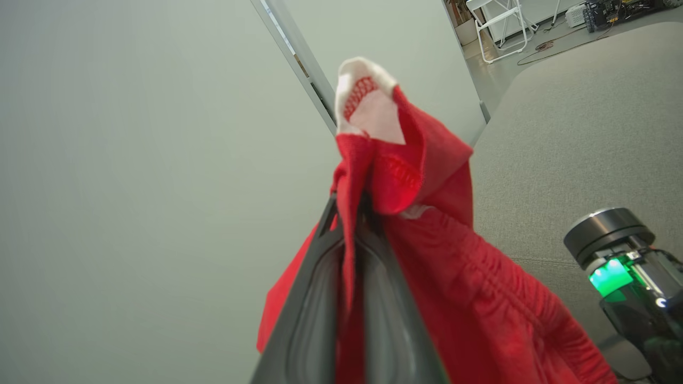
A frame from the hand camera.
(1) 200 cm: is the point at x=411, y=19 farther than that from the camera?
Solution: no
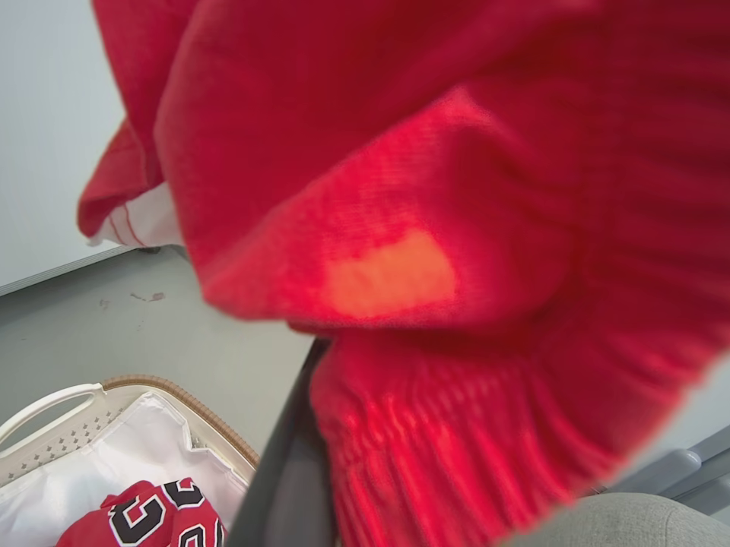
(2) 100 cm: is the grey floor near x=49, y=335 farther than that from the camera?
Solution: no
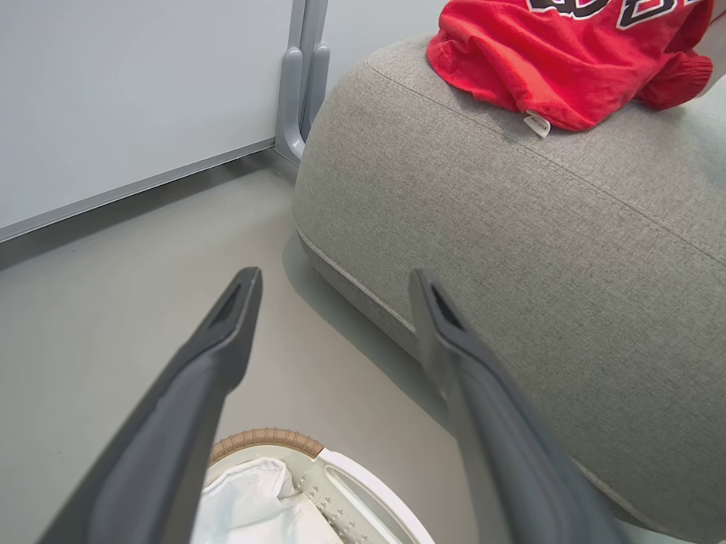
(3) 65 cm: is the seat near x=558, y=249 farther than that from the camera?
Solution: no
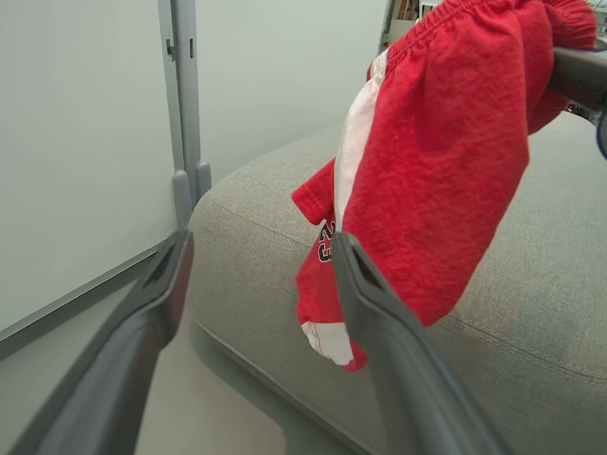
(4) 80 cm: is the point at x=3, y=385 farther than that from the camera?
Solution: no
